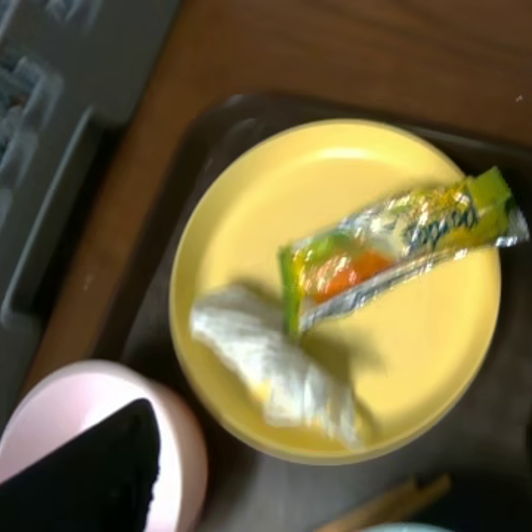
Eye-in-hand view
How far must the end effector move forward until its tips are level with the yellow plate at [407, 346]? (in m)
approximately 0.144 metres
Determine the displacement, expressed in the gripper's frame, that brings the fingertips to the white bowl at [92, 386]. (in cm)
13.3 centimetres left, 9.9 centimetres down, 13.8 centimetres forward
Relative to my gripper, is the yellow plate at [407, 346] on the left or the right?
right
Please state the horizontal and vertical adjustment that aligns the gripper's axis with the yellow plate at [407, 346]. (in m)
0.039 metres right, 0.076 metres down
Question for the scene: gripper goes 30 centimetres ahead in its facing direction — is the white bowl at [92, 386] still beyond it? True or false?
false
